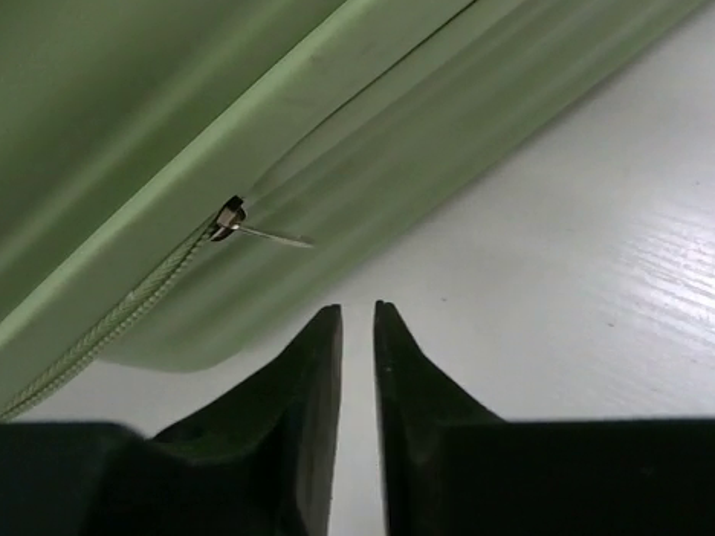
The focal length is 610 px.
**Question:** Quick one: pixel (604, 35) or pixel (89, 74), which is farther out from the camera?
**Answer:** Of pixel (89, 74) and pixel (604, 35), the one farther from the camera is pixel (604, 35).

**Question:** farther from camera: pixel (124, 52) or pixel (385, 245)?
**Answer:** When pixel (124, 52) and pixel (385, 245) are compared by camera distance, the farther is pixel (385, 245).

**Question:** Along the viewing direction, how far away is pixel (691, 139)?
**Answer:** The distance from the camera to pixel (691, 139) is 0.22 m.

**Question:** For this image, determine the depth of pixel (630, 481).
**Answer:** The camera's distance to pixel (630, 481) comes out to 0.03 m.

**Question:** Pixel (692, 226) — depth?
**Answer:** Relative to the camera, pixel (692, 226) sits at a depth of 0.21 m.

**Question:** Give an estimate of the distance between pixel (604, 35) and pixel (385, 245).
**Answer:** The straight-line distance between pixel (604, 35) and pixel (385, 245) is 0.11 m.

